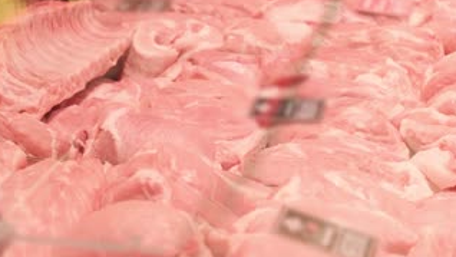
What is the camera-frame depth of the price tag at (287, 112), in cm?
225.2
